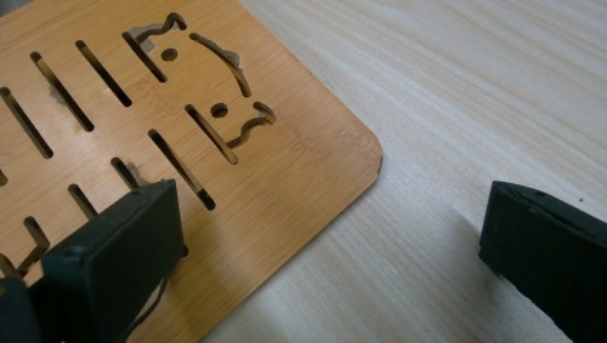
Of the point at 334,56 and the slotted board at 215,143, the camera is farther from the point at 334,56.
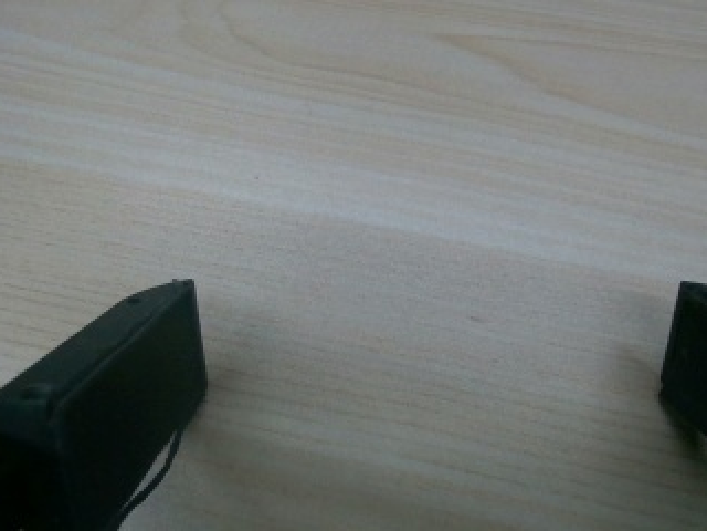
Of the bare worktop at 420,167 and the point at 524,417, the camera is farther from the bare worktop at 420,167.
